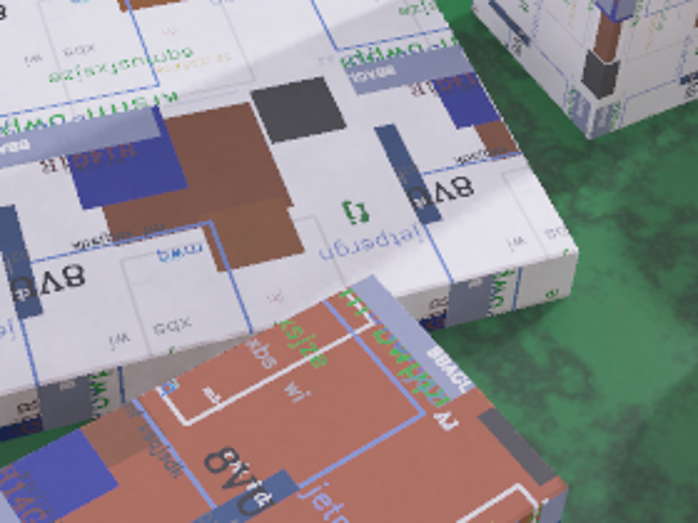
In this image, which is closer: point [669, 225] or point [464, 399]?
Point [464, 399].
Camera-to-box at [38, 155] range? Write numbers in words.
Forty-five centimetres.
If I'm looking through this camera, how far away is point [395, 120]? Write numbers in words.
Forty-six centimetres.
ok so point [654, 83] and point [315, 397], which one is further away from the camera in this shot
Point [654, 83].
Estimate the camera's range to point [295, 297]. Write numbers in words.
Forty-two centimetres.
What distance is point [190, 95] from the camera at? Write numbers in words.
Forty-seven centimetres.
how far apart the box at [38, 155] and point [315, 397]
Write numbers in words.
Fifteen centimetres.
